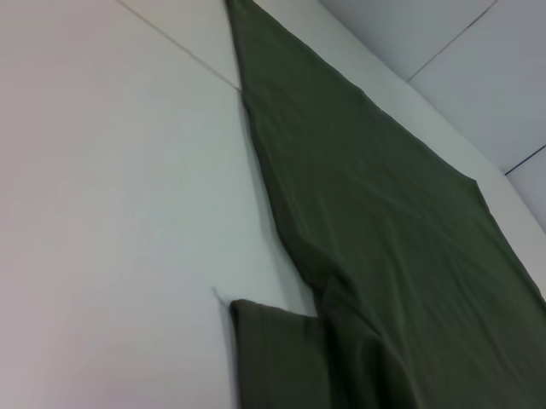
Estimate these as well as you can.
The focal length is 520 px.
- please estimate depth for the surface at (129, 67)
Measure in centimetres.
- Roughly 30.8 centimetres
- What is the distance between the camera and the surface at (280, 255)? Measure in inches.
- Roughly 11.6 inches
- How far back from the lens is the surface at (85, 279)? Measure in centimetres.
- Roughly 18.7 centimetres
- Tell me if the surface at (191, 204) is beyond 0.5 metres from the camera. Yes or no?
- No
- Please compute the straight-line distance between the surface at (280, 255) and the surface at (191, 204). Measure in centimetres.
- Roughly 6.2 centimetres
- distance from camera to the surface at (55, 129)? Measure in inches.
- Roughly 8.9 inches
